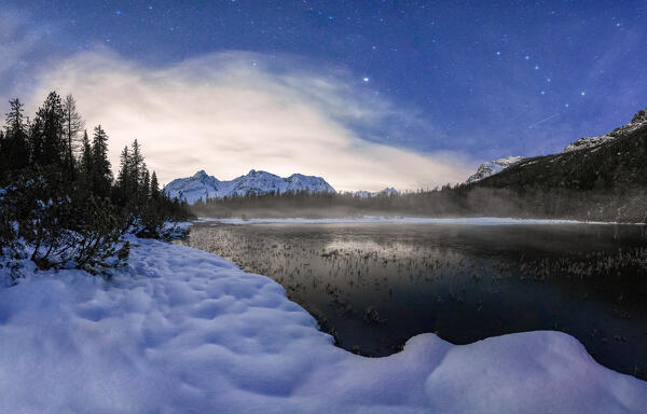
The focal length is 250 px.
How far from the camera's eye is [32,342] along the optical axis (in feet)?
11.3

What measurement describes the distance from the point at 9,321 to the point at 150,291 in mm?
2676

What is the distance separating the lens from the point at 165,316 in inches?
213

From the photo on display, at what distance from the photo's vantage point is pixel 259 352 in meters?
4.54

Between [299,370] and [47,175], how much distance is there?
8406 mm

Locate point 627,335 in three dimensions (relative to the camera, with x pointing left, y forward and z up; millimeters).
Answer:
(-8527, 7047, -3620)

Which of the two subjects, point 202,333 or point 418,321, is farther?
point 418,321

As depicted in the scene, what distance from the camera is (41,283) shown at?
4703 millimetres

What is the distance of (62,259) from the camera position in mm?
6164

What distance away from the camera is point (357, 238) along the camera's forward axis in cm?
2881

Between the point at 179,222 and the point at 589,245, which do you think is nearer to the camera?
the point at 589,245

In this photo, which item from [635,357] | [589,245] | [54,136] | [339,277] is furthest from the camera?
[54,136]

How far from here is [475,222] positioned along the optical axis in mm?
66188

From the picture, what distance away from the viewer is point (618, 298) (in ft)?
32.0

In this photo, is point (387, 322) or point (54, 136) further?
point (54, 136)

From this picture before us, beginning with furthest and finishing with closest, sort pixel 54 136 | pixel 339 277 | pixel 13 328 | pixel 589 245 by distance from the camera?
1. pixel 54 136
2. pixel 589 245
3. pixel 339 277
4. pixel 13 328

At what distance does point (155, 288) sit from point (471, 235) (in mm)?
36043

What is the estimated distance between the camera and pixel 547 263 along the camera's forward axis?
50.9ft

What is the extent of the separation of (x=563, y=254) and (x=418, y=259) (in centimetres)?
1185

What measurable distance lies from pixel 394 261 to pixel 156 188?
8181 centimetres

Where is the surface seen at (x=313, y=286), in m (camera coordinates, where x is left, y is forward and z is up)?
(0.44, 10.73, -3.39)

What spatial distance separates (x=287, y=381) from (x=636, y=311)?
12.4 m

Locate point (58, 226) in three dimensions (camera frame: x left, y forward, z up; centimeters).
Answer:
(662, 627, -50)
